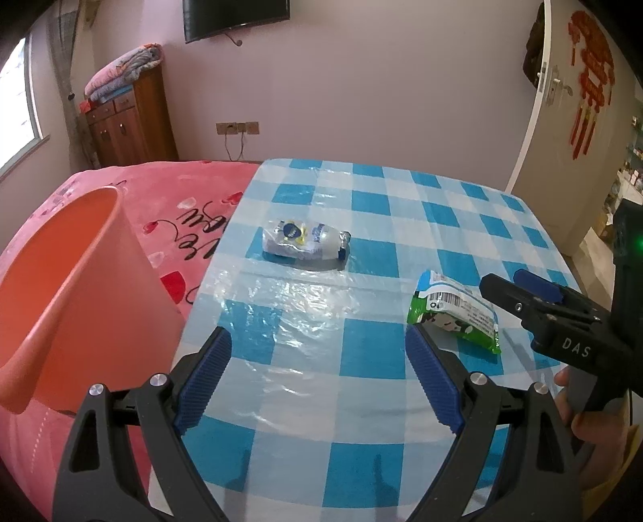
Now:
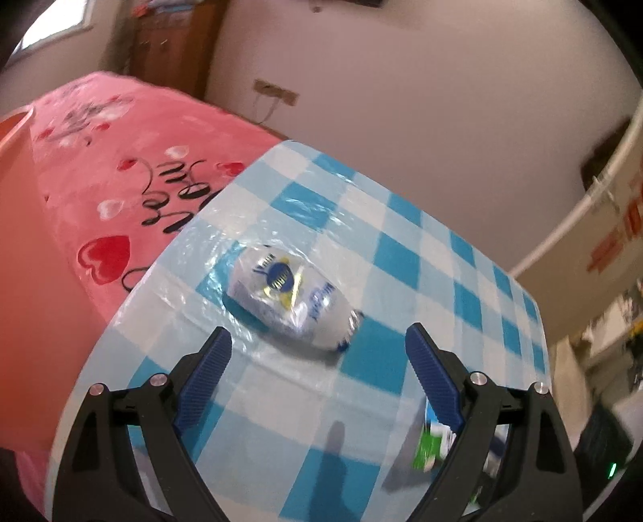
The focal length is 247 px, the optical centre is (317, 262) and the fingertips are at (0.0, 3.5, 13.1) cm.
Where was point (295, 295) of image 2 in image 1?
[304, 237]
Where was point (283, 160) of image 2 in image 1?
[269, 174]
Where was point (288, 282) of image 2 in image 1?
[297, 232]
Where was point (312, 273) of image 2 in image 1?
[310, 223]
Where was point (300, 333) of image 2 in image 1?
[312, 252]
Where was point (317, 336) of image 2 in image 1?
[323, 251]
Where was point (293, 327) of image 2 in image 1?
[307, 251]
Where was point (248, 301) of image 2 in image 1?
[277, 248]
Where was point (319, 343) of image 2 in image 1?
[328, 257]
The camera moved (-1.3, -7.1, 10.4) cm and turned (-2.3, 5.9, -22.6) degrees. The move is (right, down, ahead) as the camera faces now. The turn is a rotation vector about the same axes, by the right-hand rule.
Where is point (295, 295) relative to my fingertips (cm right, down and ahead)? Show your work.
In image 1: (304, 237)
Lens distortion: small
With the camera's turn undone = (304, 237) rotated by (2.3, -5.9, 22.6) degrees = (292, 219)
Shift in y = 219 − 295 = -76 px
Pixels from centre = 219 − 262 = -43 px
Depth = (focal length × move down − pixels from centre × move ahead) ÷ shift = (247 × (-7.1) − (-43) × 10.4) ÷ (-76) = (-1753.7 − (-447.2)) ÷ (-76) = -1306.5 ÷ (-76) = 17.2 cm
Right of the camera = (x − centre x) × depth ÷ focal length = (295 − 317) × 17.2 ÷ 247 = -1.5 cm
Down from the camera = (y − centre y) × depth ÷ focal length = (295 − 262) × 17.2 ÷ 247 = 2.3 cm
Offset = (right, down, depth) − fingertips = (-1.5, 2.3, 17.2) − (0.0, 3.5, 13.1) = (-1.5, -1.2, 4.1) cm
Would the fingertips close on that exact spot? no
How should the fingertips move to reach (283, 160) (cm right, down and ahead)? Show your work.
In image 1: (269, 174)
Lens distortion: too large to triangulate
Estimated depth ≈ 28.6 cm
Right of the camera ≈ -4.2 cm
Down from the camera ≈ -12.6 cm
Offset = (right, down, depth) − fingertips = (-4.2, -12.6, 28.6) − (0.0, 3.5, 13.1) = (-4.2, -16.1, 15.5) cm
Would the fingertips close on that exact spot? no
